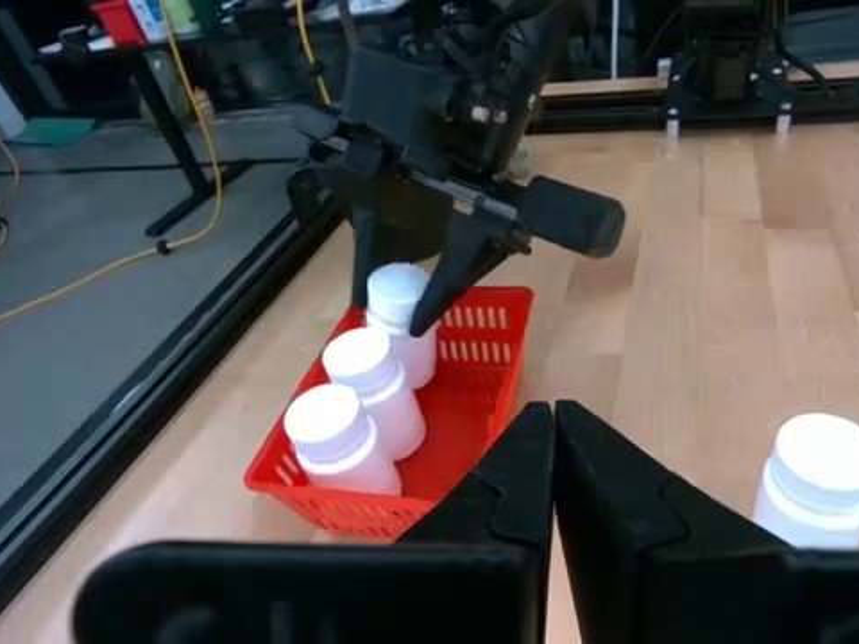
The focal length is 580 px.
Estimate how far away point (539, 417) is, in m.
0.096
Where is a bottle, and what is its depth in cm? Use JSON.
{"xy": [816, 499], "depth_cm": 21.0}
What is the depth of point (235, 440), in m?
0.360
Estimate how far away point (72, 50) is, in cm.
204.4
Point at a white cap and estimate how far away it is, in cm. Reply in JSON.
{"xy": [328, 426], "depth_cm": 25.7}
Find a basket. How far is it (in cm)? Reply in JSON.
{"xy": [467, 394], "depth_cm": 36.0}
